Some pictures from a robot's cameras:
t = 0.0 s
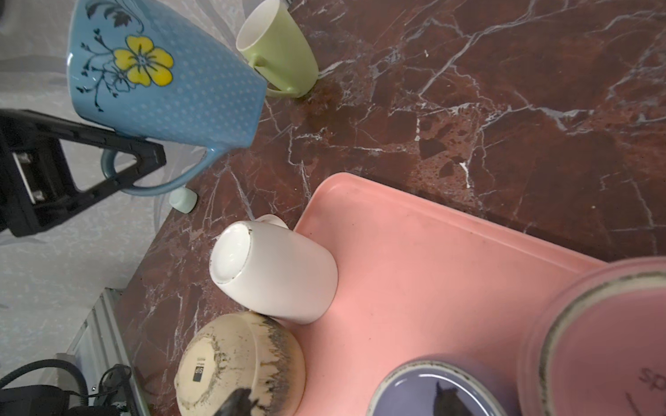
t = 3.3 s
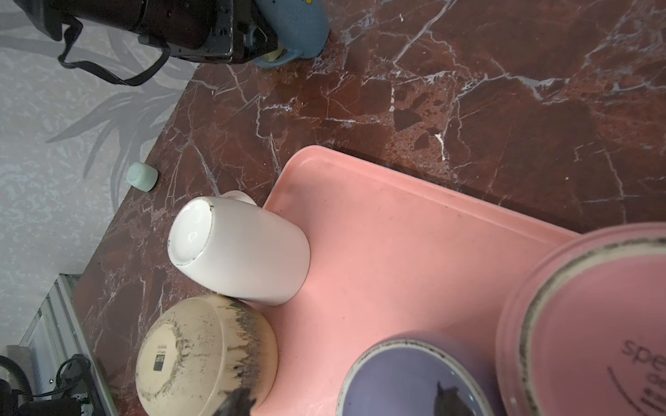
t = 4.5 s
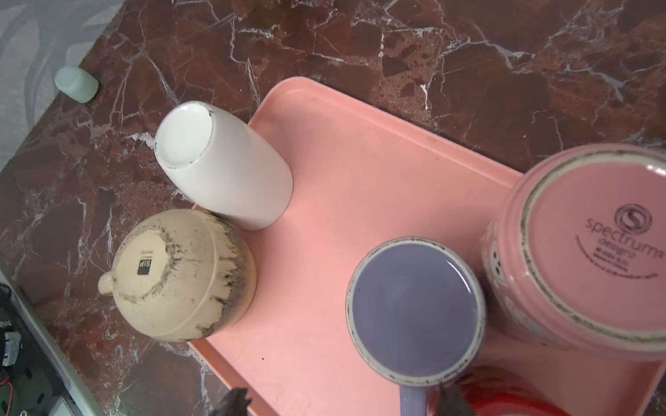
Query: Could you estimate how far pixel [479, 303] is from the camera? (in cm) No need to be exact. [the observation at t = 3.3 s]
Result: 20 cm
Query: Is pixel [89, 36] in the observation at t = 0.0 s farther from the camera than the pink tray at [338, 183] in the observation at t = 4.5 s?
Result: Nope
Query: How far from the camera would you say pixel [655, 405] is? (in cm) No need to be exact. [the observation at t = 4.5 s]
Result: 18 cm
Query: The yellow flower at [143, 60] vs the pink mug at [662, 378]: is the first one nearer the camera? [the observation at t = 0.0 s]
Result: Nope
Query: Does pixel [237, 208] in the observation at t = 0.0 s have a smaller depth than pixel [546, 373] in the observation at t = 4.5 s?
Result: Nope
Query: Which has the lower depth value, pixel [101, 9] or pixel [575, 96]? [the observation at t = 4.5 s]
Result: Pixel [575, 96]
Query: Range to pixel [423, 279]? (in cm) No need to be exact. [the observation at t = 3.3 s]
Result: 23 cm
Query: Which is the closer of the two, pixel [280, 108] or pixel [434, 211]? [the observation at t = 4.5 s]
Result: Pixel [434, 211]
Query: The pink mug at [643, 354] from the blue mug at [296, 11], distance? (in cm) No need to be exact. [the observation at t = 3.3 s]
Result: 38 cm
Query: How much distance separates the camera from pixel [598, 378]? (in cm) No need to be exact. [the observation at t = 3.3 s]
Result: 8 cm
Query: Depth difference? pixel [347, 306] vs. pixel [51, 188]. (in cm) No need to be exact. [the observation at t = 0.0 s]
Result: 9 cm
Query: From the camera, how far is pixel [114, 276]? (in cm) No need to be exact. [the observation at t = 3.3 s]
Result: 48 cm
